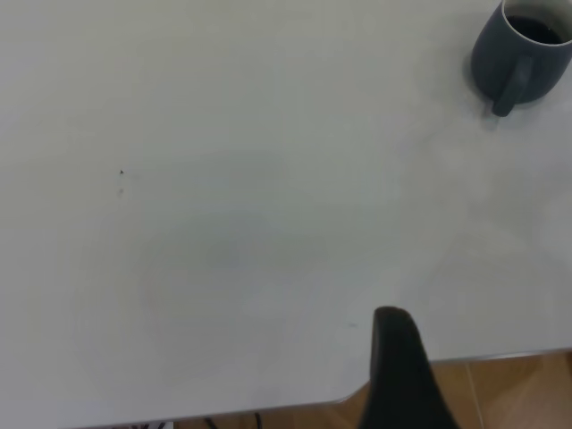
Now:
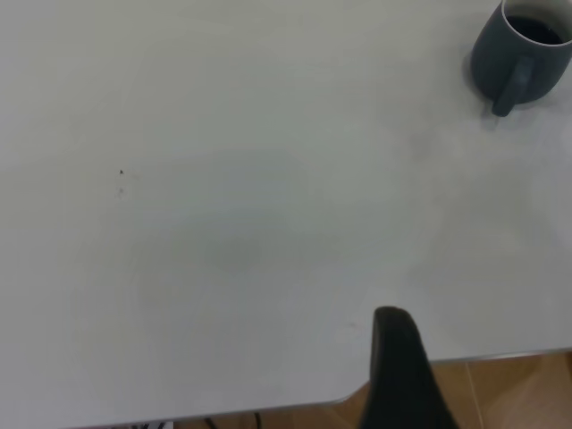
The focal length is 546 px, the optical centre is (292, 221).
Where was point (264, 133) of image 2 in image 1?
[264, 133]
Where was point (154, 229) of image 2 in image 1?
[153, 229]
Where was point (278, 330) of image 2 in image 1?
[277, 330]
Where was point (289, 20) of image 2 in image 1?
[288, 19]
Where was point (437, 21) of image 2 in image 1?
[437, 20]
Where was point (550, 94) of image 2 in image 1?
[551, 94]
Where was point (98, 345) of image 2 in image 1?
[97, 345]
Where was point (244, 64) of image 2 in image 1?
[244, 64]
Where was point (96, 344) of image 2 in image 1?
[95, 344]
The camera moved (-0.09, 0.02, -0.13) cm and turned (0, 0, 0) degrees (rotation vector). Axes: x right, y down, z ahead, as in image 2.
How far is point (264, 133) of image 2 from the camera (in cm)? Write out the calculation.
Match in image 1: (264, 133)
Lens distortion: small
With the camera's turn undone = (264, 133) rotated by (0, 0, 0) degrees = (264, 133)
Shift in x = 264 - 264 = 0 px, too small to triangulate
Estimated depth ~ 56.2 cm
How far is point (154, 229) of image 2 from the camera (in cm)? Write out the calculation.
Match in image 1: (153, 229)
Lens distortion: small
With the camera's turn undone = (153, 229) rotated by (0, 0, 0) degrees = (153, 229)
Shift in x = 153 - 154 = -1 px, too small to triangulate
Estimated depth ~ 51.2 cm
